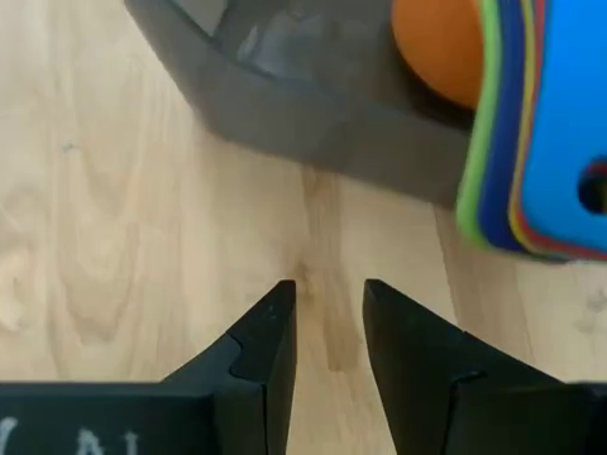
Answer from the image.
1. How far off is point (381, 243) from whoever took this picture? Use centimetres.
It's 15.7 centimetres away.
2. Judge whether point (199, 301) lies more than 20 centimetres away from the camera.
no
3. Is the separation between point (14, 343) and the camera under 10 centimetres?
no
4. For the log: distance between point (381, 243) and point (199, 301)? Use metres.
That's roughly 0.071 metres.
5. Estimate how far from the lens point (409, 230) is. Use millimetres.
Maybe 157 millimetres.
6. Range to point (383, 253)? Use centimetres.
Somewhere near 15.6 centimetres.
